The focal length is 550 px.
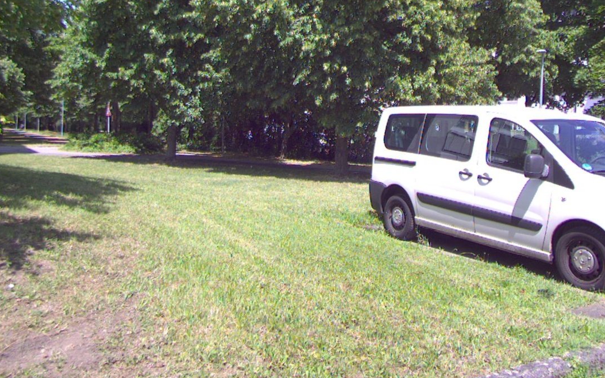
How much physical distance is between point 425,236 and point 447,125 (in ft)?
7.18

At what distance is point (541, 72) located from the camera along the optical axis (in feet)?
73.8

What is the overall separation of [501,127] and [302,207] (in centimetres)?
338

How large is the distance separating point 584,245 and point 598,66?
54.7 ft

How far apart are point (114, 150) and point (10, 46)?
1920cm

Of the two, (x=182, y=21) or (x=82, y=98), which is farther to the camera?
(x=82, y=98)

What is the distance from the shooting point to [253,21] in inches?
583

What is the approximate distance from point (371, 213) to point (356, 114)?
6810 millimetres

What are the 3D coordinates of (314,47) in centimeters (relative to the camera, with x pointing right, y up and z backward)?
(32, 360, -1433)

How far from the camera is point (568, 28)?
2146 centimetres

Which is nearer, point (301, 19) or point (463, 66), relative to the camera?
point (301, 19)

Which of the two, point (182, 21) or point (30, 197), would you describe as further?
point (182, 21)

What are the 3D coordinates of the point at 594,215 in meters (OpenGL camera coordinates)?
(2.85, -0.24, -5.51)

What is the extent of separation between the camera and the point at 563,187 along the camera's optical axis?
19.2 feet

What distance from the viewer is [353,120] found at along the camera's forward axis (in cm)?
1488

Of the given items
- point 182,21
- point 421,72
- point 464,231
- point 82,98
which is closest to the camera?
point 464,231

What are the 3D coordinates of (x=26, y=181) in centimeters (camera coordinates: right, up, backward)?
(-365, 10, -724)

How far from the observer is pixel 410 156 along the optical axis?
26.0ft

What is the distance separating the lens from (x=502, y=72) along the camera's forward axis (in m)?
23.8

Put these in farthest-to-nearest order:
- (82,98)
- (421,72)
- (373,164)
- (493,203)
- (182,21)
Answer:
(82,98) > (182,21) > (421,72) > (373,164) > (493,203)

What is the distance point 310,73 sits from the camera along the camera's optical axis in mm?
14686

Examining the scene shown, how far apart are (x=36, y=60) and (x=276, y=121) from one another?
16967 millimetres

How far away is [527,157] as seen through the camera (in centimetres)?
603
